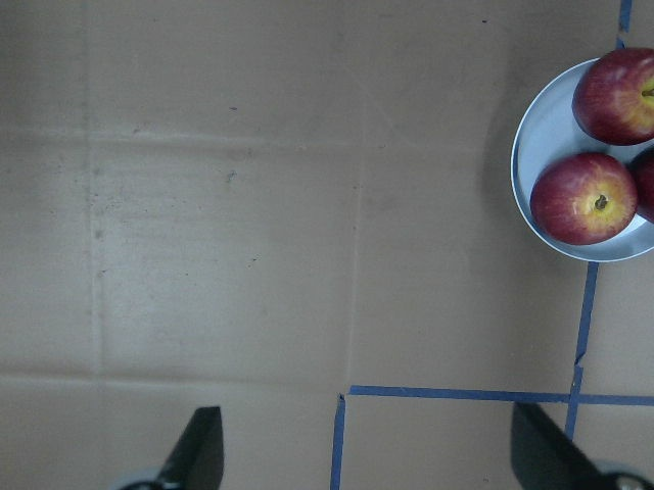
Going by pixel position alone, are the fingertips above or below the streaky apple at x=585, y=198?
below
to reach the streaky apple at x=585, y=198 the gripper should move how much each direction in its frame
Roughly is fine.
right by 0.19 m, up by 0.08 m, forward by 0.23 m
